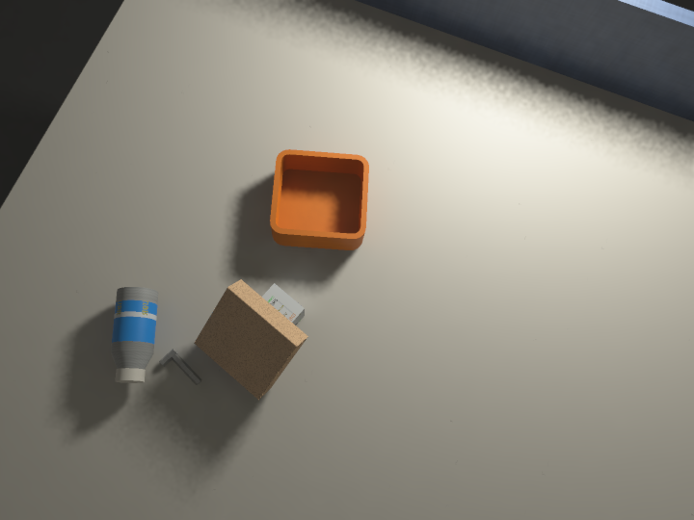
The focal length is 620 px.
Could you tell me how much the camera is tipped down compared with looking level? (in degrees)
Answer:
73
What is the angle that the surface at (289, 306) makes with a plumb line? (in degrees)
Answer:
90
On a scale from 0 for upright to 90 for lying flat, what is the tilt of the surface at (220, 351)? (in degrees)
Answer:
48
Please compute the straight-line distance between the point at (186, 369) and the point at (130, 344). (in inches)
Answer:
2.7
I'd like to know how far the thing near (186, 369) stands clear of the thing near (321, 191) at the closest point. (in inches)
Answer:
6.8
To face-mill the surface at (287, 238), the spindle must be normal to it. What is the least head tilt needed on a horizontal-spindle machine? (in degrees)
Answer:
1
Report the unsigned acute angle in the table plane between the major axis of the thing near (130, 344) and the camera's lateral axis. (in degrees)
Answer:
89
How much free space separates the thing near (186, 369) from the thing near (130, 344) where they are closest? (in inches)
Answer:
0.4
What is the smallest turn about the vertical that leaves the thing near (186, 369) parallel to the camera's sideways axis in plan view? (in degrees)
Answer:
45
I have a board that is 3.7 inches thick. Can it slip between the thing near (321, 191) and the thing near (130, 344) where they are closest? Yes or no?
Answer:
yes
